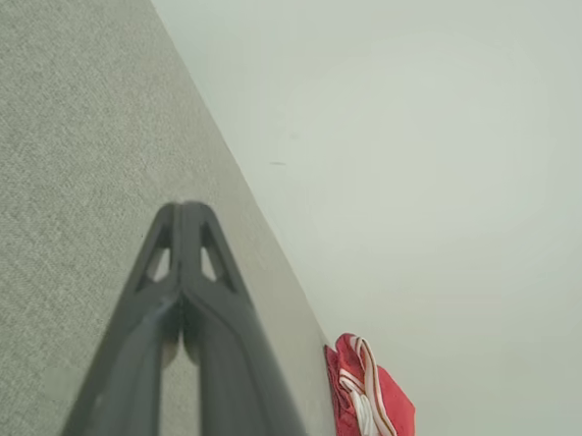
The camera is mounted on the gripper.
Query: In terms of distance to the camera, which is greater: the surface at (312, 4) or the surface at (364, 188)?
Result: The surface at (364, 188)
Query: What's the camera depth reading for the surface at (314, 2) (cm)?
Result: Approximately 54.1 centimeters
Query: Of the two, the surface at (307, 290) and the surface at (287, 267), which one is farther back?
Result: The surface at (307, 290)
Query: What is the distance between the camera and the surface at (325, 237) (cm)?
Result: Approximately 78.1 centimeters
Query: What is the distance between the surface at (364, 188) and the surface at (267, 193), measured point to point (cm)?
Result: Approximately 13.0 centimeters
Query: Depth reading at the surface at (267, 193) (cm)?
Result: Approximately 72.0 centimeters
